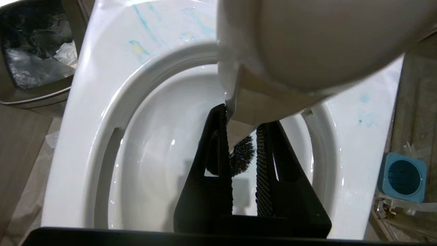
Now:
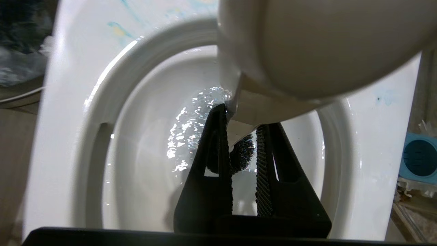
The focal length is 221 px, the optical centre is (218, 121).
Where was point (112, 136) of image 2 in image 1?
[122, 140]
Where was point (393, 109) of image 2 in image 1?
[373, 131]
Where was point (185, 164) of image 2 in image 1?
[186, 169]
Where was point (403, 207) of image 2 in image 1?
[388, 224]
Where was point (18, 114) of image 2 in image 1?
[26, 114]
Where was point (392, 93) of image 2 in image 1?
[372, 116]
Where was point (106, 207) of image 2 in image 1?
[112, 206]
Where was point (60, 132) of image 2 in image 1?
[80, 133]
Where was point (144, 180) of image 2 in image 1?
[147, 182]
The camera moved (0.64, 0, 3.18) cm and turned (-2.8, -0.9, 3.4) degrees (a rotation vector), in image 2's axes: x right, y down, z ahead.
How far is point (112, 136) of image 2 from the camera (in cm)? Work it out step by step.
In image 1: (122, 140)
Lens distortion: small
With the camera's turn undone = (122, 140) rotated by (2.8, 0.9, -3.4) degrees = (127, 135)
Disparity in x = 127 - 112 = 15 px
Pixels from centre = 127 - 218 = -91 px
Depth = (focal length * move right - pixels from centre * move ahead) / disparity = (221 * 0.64 - (-91) * 3.18) / 15 = (141.44 - (-289.38)) / 15 = 430.82 / 15 = 28.7 cm
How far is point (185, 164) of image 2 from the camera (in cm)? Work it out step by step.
In image 1: (186, 169)
Lens distortion: small
With the camera's turn undone = (186, 169) rotated by (2.8, 0.9, -3.4) degrees = (192, 159)
Disparity in x = 192 - 185 = 7 px, too small to triangulate
Estimated depth ~ 37.1 cm
